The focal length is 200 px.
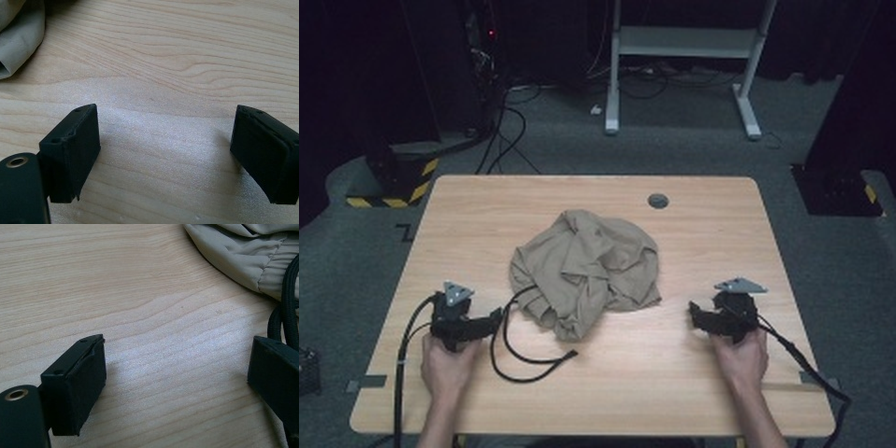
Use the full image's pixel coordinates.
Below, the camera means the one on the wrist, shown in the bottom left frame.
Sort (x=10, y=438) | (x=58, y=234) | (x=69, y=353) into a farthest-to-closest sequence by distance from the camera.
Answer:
1. (x=58, y=234)
2. (x=69, y=353)
3. (x=10, y=438)

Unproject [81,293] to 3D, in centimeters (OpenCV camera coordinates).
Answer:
(-4.4, -2.8, 13.2)

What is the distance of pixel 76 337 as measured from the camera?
11.6 centimetres

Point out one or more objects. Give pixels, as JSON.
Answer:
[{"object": "black cord", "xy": [293, 294]}]

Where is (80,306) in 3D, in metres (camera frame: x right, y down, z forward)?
(-0.042, -0.018, 0.127)

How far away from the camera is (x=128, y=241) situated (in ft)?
0.52

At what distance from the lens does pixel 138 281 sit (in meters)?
0.14

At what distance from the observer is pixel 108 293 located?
13.2 centimetres

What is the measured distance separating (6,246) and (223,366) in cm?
17.6

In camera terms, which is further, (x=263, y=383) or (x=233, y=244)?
(x=233, y=244)

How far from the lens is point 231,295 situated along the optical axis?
13.0 cm

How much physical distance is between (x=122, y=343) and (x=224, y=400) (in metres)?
0.06

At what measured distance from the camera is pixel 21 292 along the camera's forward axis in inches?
5.24

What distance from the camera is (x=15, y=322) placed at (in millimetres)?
122

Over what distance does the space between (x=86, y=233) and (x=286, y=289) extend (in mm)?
149

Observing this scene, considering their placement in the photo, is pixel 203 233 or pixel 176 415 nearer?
pixel 176 415

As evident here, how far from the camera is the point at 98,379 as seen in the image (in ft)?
0.27
